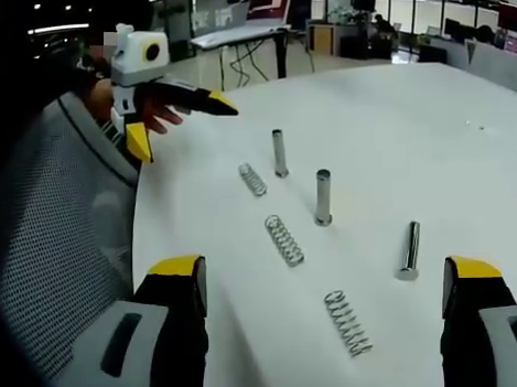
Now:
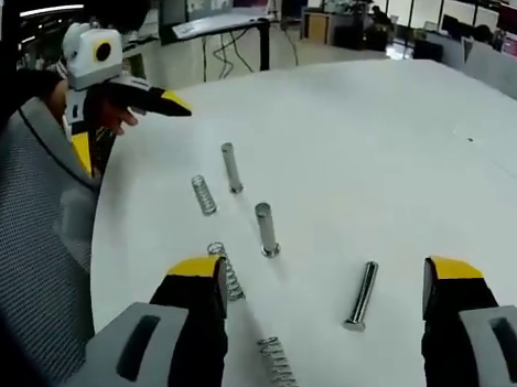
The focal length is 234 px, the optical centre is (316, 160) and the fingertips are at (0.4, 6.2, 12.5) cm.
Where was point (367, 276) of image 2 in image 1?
[413, 232]
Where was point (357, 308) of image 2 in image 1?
[410, 256]
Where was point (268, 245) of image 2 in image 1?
[322, 214]
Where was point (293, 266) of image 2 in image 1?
[346, 231]
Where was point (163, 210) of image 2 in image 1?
[213, 195]
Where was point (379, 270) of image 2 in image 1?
[421, 229]
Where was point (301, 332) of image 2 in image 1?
[361, 287]
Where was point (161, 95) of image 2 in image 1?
[208, 95]
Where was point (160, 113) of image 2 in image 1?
[206, 112]
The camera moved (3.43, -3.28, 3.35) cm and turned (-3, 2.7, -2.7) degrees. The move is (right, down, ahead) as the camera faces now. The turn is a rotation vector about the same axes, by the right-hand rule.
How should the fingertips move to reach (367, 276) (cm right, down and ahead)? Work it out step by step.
Same point in image 1: (413, 232)
Lens distortion: too large to triangulate
Depth ≈ 16.8 cm
Right of the camera ≈ 4.1 cm
Down from the camera ≈ 9.3 cm
From the fingertips = (right, down, depth) − fingertips = (4.1, 9.3, 16.8) − (0.4, 6.2, 12.5) = (3.7, 3.1, 4.3) cm
If I closed now, would that point be between the fingertips? no
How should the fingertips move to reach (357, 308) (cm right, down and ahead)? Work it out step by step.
Same point in image 1: (410, 256)
Lens distortion: too large to triangulate
Depth ≈ 14.6 cm
Right of the camera ≈ 3.0 cm
Down from the camera ≈ 10.9 cm
From the fingertips = (right, down, depth) − fingertips = (3.0, 10.9, 14.6) − (0.4, 6.2, 12.5) = (2.6, 4.7, 2.1) cm
If I closed now, would that point be between the fingertips? no
